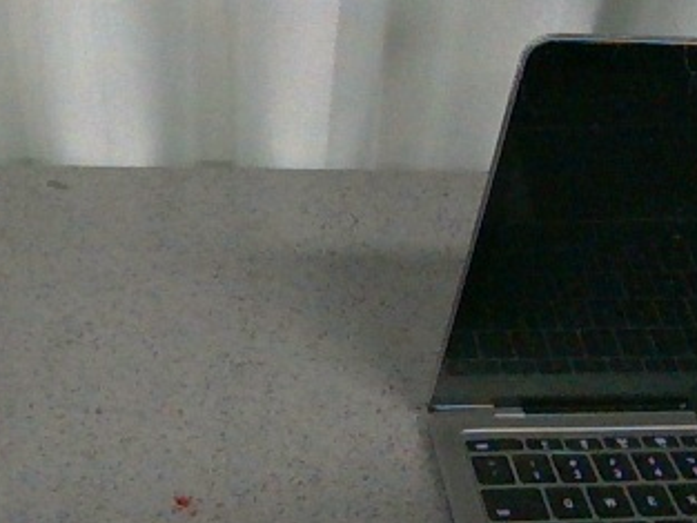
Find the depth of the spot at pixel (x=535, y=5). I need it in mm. 586
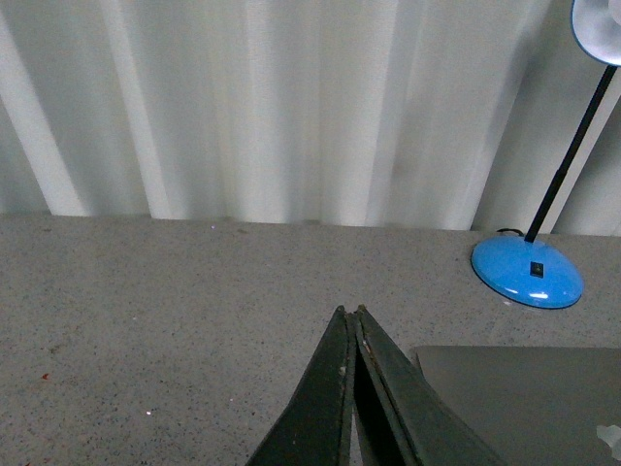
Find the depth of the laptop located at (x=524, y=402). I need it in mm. 353
